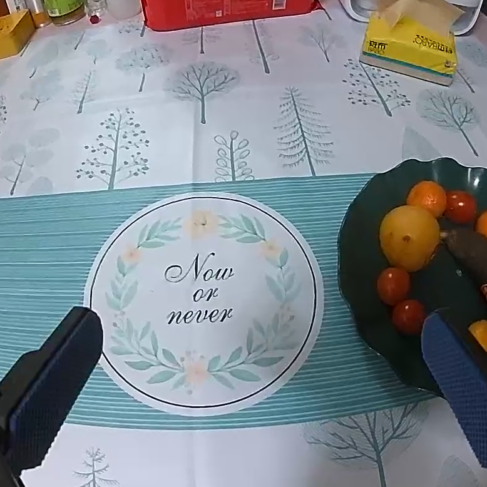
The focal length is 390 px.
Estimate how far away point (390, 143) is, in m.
0.414
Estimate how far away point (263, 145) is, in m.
0.410
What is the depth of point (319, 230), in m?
0.347
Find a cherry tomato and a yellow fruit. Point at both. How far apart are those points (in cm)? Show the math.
Cherry tomato: at (393, 280), depth ≈ 28.7 cm
Yellow fruit: at (410, 231), depth ≈ 28.6 cm
Gap in the image plane ≈ 4.0 cm
Depth gap = 28.7 − 28.6 = 0.1 cm
Distance = √(gap in the image plane² + depth gap²) = √(4.0² + 0.1²) = 4.0 cm
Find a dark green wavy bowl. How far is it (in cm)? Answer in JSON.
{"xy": [439, 285], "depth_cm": 30.3}
